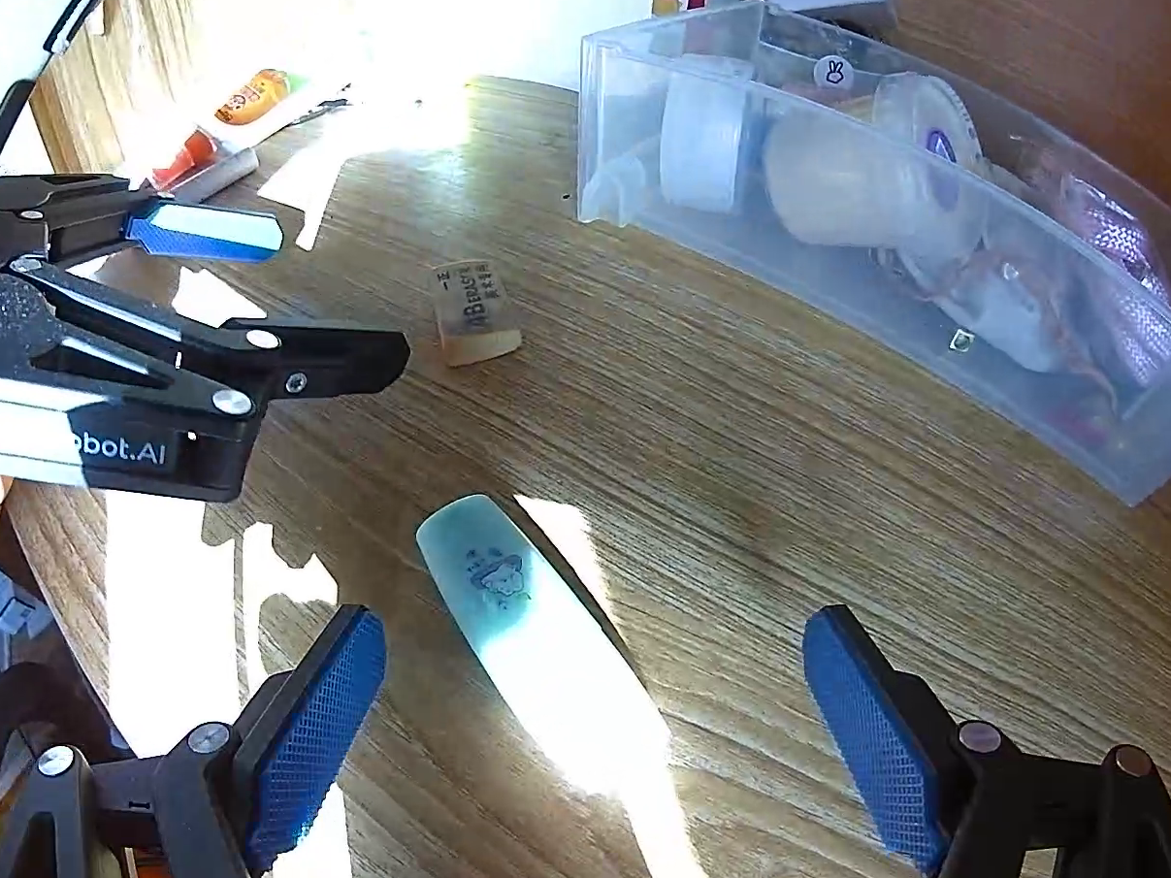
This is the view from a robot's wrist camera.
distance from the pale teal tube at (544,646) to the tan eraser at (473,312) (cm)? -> 10.5 cm
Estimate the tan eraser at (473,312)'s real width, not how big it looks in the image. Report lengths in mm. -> 24 mm
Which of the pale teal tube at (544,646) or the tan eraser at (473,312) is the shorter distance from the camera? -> The pale teal tube
